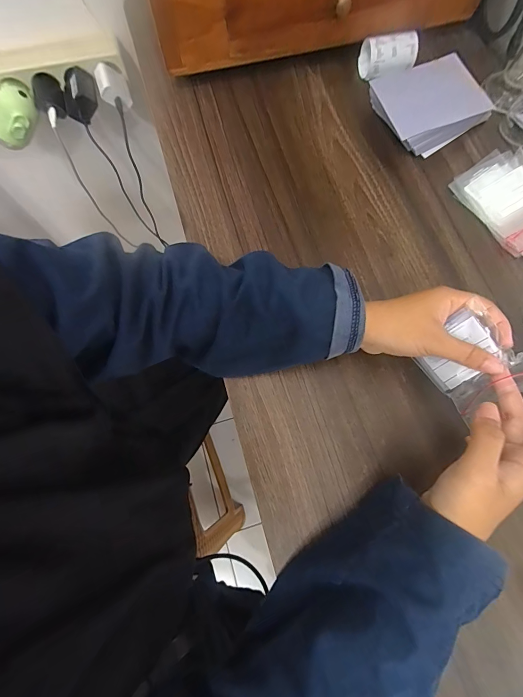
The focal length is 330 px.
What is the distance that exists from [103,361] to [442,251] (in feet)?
1.135

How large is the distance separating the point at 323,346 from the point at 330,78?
35.5cm

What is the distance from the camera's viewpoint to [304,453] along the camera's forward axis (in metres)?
0.290

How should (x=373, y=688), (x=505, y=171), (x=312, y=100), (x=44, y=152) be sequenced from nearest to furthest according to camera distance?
(x=373, y=688), (x=505, y=171), (x=312, y=100), (x=44, y=152)

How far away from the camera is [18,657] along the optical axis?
0.167 meters

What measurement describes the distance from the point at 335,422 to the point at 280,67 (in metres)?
0.420

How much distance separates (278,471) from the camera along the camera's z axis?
28.5 centimetres

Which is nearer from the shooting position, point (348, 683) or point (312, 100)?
point (348, 683)

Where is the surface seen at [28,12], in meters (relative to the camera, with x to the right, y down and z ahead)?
(-0.324, -0.468, 0.461)

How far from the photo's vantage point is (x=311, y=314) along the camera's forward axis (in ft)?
0.862

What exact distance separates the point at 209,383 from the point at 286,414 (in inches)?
8.43

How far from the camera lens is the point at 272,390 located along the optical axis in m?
0.305

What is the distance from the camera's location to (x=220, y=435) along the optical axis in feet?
3.289

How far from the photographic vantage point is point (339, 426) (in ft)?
0.970

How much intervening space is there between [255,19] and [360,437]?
0.433 m

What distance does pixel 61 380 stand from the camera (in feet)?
0.817

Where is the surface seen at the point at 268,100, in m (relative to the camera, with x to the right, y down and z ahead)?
(0.008, -0.292, 0.388)

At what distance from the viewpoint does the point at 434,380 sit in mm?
276

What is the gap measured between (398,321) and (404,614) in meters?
0.191

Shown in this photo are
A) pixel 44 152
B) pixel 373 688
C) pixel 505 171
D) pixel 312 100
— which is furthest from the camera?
pixel 44 152

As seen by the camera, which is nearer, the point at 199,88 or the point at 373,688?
the point at 373,688

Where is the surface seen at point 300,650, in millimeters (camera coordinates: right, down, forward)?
(25, 191, 209)

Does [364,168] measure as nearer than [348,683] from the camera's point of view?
No
